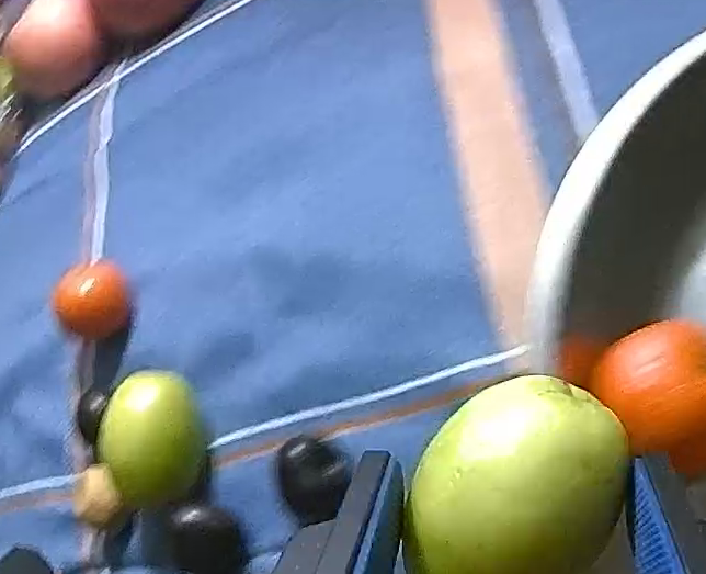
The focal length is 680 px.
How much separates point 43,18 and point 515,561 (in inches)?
15.69

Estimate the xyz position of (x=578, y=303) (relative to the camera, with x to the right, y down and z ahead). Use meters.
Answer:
(0.058, 0.004, 0.168)

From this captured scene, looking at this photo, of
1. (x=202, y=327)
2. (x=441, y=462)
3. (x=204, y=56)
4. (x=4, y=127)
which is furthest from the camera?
(x=4, y=127)

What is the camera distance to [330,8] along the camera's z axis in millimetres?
296

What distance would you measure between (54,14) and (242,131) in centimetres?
18.0

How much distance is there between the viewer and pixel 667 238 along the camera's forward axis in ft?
0.589

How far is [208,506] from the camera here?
22.2 cm

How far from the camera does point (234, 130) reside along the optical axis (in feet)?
0.977

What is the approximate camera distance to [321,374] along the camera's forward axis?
0.230 metres

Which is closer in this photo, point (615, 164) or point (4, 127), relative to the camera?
point (615, 164)

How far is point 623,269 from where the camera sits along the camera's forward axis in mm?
175

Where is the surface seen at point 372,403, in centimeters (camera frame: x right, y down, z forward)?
(0.6, 3.8, 21.7)

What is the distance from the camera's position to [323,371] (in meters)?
0.230

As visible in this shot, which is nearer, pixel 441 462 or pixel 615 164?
pixel 441 462

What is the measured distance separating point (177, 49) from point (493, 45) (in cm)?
19.2

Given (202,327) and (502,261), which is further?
(202,327)

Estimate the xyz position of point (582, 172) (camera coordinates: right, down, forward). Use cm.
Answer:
(6.2, -3.2, 17.4)

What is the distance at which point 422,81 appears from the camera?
0.250 meters

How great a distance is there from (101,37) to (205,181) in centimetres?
16.4

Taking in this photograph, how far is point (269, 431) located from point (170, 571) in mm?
72

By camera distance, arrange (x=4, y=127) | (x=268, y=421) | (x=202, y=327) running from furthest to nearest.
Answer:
(x=4, y=127) > (x=202, y=327) > (x=268, y=421)

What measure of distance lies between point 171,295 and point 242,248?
41 millimetres

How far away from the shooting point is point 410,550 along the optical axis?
112 millimetres
